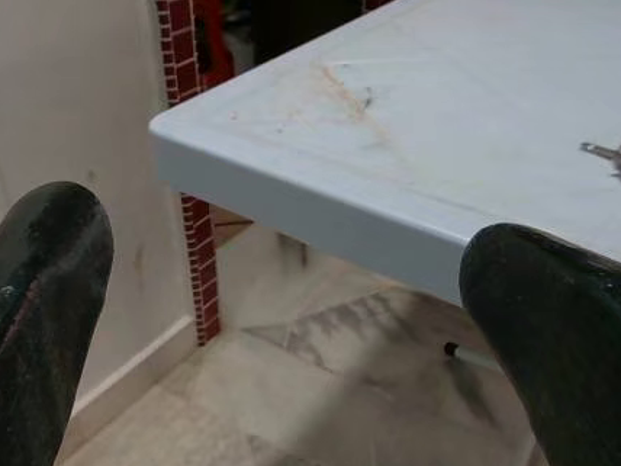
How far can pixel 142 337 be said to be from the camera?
3.420 ft

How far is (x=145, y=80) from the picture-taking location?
852 millimetres

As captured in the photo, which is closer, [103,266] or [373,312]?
[103,266]

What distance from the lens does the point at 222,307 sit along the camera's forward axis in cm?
127.0

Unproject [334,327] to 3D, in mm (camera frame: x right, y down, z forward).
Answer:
(46, 191, 1229)

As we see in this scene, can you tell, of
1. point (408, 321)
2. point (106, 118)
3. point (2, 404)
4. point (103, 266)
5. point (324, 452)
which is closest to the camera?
point (2, 404)

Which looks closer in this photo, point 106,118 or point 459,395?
point 106,118

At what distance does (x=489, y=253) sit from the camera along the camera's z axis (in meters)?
0.103

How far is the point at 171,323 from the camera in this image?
3.596ft

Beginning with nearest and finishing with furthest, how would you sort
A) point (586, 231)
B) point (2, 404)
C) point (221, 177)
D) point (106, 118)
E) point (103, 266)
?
point (2, 404) → point (103, 266) → point (586, 231) → point (221, 177) → point (106, 118)

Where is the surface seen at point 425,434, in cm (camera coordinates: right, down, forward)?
(19.1, 33.7, 102.9)

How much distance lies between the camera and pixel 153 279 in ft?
3.316

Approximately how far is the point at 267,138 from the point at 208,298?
78.5 centimetres

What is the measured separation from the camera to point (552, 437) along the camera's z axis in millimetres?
86

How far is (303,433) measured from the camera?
102.2cm

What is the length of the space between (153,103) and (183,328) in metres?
0.449

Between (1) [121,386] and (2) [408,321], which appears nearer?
(1) [121,386]

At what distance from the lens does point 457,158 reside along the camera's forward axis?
1.207 feet

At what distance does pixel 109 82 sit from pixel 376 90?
1.622 feet

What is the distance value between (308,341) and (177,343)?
0.856ft

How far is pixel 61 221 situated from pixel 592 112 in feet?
1.382

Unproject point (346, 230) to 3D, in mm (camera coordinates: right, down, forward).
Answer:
(19, -2, 337)

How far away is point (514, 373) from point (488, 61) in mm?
459
